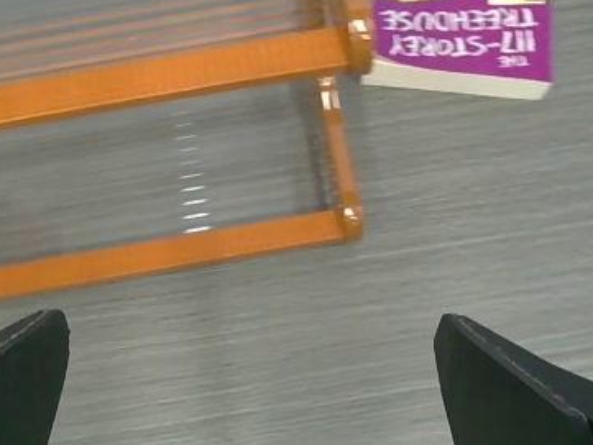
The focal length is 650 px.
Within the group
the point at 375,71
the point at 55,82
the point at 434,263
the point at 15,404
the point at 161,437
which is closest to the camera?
the point at 15,404

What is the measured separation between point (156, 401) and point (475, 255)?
0.745 ft

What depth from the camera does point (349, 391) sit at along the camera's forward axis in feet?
1.311

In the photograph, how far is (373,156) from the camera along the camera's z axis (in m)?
0.454

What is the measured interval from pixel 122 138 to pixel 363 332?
0.216 m

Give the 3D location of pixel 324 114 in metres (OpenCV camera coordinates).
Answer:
(0.018, -0.070, 0.420)

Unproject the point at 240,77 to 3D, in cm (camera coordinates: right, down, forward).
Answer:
(-2.5, -6.5, 29.0)

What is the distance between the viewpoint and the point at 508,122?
0.464 m

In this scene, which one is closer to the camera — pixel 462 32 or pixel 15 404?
pixel 15 404

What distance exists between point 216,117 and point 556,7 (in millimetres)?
269

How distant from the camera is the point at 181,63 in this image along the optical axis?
29.3 cm

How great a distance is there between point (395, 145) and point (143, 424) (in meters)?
0.252

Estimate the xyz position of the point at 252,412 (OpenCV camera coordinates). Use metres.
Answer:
(-0.028, 0.118, 0.394)

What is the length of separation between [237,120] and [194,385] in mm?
187

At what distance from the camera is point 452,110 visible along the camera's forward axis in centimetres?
46.7

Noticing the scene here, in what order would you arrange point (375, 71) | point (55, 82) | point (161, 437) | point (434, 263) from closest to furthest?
1. point (55, 82)
2. point (161, 437)
3. point (434, 263)
4. point (375, 71)

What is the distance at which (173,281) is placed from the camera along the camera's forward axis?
423 mm

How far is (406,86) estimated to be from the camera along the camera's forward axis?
0.470 metres

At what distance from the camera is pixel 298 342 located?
0.410 metres

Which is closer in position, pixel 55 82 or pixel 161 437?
pixel 55 82

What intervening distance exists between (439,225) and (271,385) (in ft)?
0.504

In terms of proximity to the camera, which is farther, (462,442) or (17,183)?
(17,183)

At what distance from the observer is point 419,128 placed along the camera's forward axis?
46.2cm
